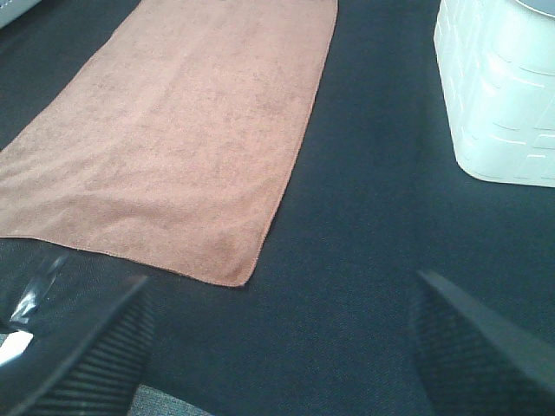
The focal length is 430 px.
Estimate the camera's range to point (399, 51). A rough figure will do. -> 24 inches.
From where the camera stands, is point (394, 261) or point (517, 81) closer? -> Point (517, 81).
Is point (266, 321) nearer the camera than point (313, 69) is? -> Yes.
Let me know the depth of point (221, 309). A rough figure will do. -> 15 inches.
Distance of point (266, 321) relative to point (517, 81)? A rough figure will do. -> 11 inches.
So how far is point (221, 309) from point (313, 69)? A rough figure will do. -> 14 inches.
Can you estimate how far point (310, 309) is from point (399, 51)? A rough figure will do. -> 16 inches.
